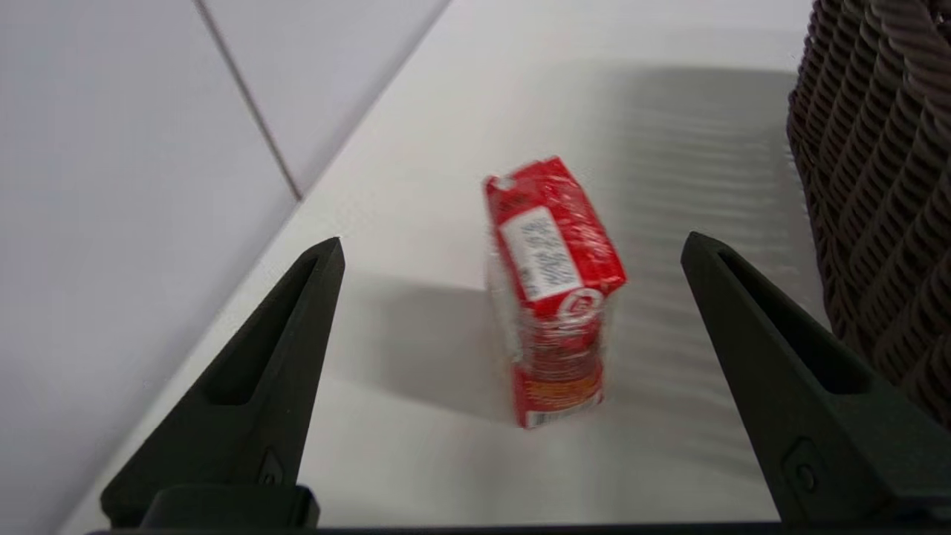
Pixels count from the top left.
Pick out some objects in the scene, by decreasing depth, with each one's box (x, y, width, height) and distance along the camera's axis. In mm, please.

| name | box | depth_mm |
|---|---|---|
| brown woven basket | [788, 0, 163, 428] | 176 |
| red white box | [484, 158, 142, 270] | 117 |

